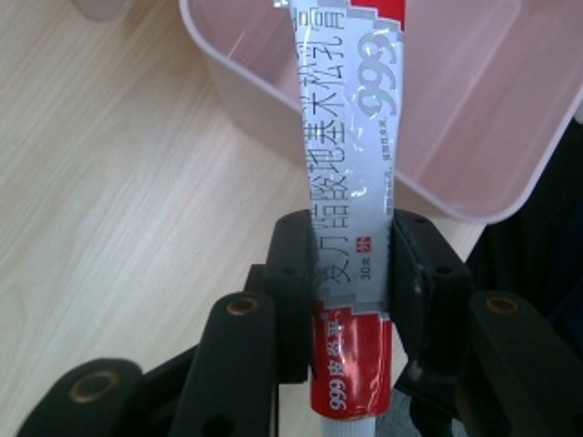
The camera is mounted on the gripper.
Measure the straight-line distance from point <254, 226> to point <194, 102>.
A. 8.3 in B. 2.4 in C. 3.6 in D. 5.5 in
C.
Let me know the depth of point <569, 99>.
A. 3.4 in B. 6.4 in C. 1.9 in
B.
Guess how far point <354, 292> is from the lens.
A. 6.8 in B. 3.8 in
B.
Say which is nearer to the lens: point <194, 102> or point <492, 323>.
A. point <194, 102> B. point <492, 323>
B.
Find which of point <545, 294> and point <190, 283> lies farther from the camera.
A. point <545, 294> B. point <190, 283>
A.
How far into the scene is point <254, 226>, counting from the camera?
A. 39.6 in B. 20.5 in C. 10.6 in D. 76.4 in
C.
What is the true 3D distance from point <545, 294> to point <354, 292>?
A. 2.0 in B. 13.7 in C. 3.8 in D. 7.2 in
B.
